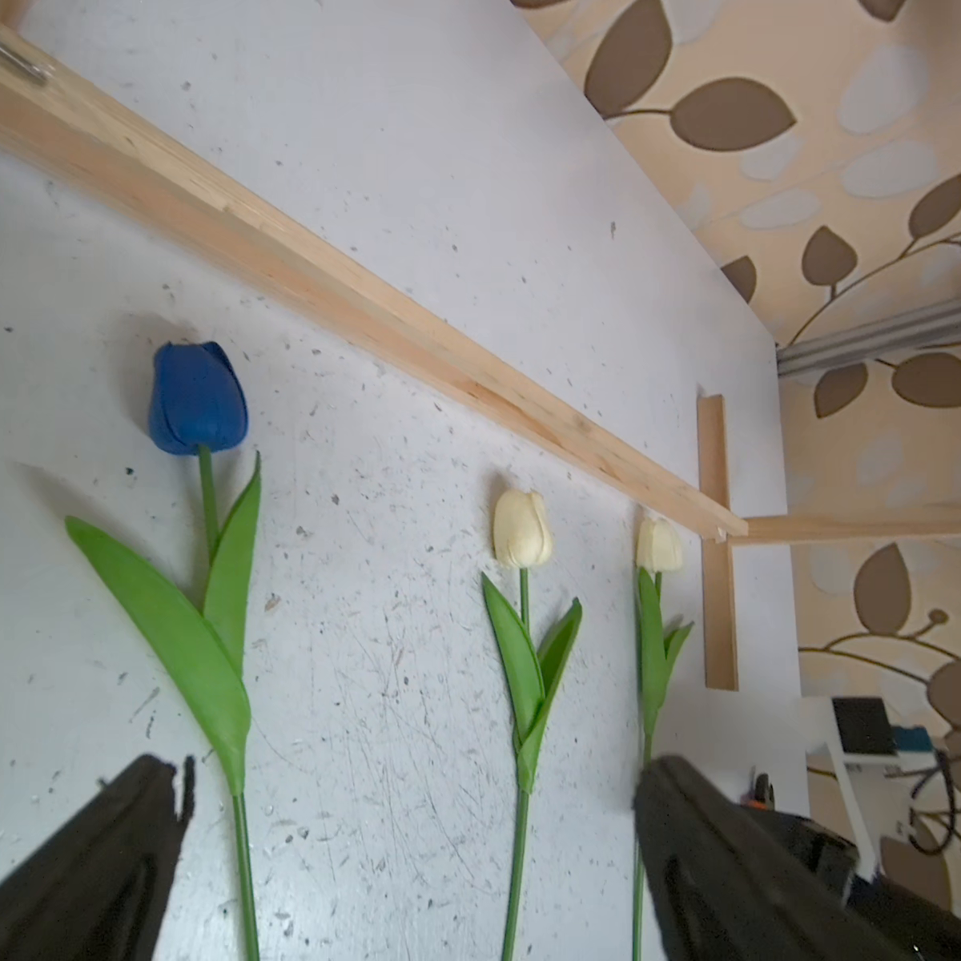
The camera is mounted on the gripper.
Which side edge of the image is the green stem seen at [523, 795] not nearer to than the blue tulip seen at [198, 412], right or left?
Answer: left
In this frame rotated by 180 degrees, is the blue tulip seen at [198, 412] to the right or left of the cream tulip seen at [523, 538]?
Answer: right
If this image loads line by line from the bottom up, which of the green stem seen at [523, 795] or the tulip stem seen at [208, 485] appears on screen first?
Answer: the green stem
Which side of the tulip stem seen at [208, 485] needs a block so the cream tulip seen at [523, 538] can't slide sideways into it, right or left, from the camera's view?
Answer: right
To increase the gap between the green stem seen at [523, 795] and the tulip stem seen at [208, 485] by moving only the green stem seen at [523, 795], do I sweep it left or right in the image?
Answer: right
